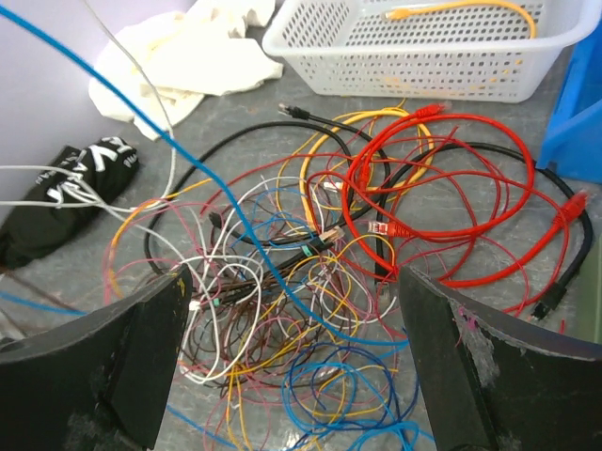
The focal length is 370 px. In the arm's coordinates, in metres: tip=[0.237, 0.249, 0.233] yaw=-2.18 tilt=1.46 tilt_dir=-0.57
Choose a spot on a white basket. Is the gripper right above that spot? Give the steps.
White basket: at (473, 52)
Where the gripper would land: (380, 380)
Error right in the picture ≈ 0.137 m
Error up in the picture ≈ 0.255 m
Picture right, in the arm's axes = (cos(yaw), sin(yaw)) = (cos(-2.18), sin(-2.18)) = (-0.572, -0.820)
Picture up, in the arm's axes = (-sin(yaw), cos(yaw)) = (0.820, -0.572)
Move = error right × picture right + error up × picture up = 0.137 × (-0.572, -0.820) + 0.255 × (0.820, -0.572) = (0.131, -0.258) m
New position = tip + move = (0.237, 0.249) + (0.131, -0.258) = (0.368, -0.009) m
Distance to move = √(0.131² + (-0.258)²) = 0.289 m
Lined up (within 0.02 m)? 0.289 ≥ 0.02, so no
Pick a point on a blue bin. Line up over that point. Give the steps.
Blue bin: at (571, 149)
Where the gripper would land: (380, 380)
Error right in the picture ≈ 0.194 m
Error up in the picture ≈ 0.164 m
Picture right, in the arm's axes = (cos(yaw), sin(yaw)) = (cos(-2.18), sin(-2.18)) = (-0.572, -0.820)
Picture up, in the arm's axes = (-sin(yaw), cos(yaw)) = (0.820, -0.572)
Move = error right × picture right + error up × picture up = 0.194 × (-0.572, -0.820) + 0.164 × (0.820, -0.572) = (0.024, -0.253) m
New position = tip + move = (0.237, 0.249) + (0.024, -0.253) = (0.261, -0.004) m
Distance to move = √(0.024² + (-0.253)²) = 0.254 m
Lined up to begin with (within 0.02 m)? 0.254 ≥ 0.02, so no
